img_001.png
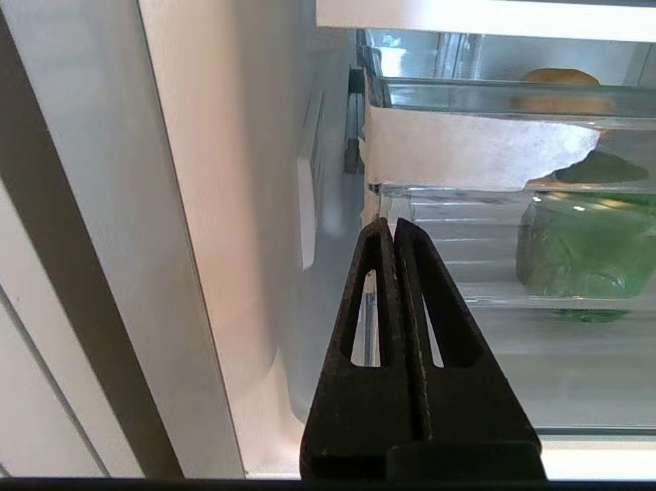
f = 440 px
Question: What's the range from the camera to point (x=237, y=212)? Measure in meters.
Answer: 0.119 meters.

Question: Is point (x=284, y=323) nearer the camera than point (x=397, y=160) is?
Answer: No.

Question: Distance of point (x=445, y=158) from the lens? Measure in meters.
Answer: 0.108 meters.

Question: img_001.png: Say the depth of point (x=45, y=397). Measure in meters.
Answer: 0.190 meters.

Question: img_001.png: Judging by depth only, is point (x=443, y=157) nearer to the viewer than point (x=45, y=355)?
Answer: Yes.

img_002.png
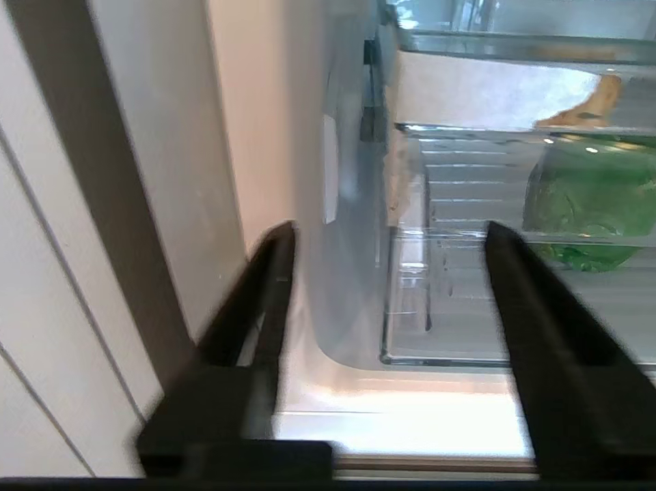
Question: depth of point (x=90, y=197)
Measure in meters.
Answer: 0.165 meters.

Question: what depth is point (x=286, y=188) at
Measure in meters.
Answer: 0.138 meters.

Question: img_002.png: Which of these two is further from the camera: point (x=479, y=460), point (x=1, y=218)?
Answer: Point (x=479, y=460).

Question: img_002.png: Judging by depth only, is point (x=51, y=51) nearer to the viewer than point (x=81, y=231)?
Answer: Yes.

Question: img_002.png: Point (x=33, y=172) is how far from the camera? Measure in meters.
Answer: 0.158 meters.

